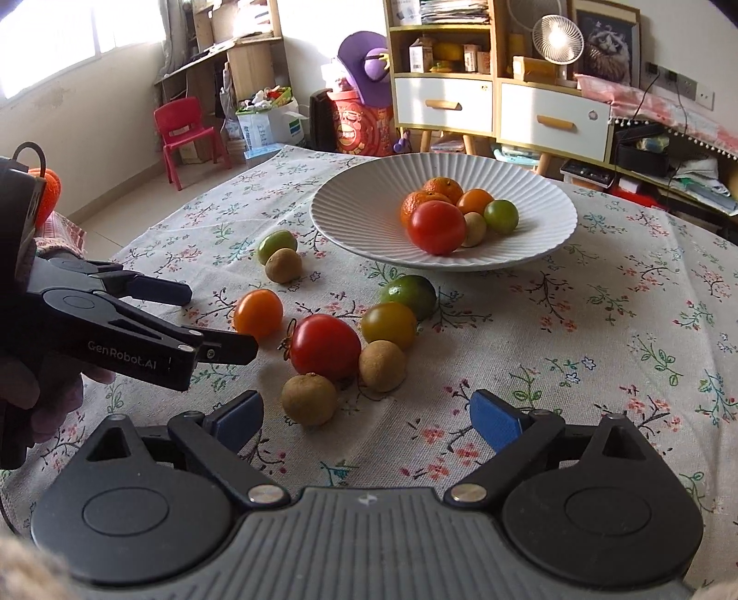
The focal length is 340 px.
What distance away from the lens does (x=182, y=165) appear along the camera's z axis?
2.001 m

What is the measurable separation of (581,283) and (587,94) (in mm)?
940

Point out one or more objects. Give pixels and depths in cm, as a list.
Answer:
- smooth red tomato (325,344): 16.9 cm
- orange tomato (257,313): 20.1 cm
- floral cloth (600,351): 16.9 cm
- ribbed white dish (360,194): 29.1 cm

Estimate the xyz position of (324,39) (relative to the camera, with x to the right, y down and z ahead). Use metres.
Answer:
(-0.202, -1.328, 1.264)

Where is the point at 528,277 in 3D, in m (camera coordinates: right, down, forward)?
(0.115, -0.026, 0.222)

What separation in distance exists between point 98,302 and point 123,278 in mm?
75

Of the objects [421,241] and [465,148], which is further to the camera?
[465,148]

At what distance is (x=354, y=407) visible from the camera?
0.167m

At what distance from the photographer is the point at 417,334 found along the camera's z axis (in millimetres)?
199

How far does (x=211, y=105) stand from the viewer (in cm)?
163.9

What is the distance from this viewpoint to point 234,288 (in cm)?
25.9

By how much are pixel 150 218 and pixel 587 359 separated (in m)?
1.686

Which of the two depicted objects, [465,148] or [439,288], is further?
[465,148]

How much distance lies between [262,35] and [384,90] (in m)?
0.840

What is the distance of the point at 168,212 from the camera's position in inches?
52.49

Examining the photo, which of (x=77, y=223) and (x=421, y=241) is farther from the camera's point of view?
(x=77, y=223)

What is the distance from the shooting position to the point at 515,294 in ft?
0.691

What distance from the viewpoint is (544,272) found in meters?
0.225
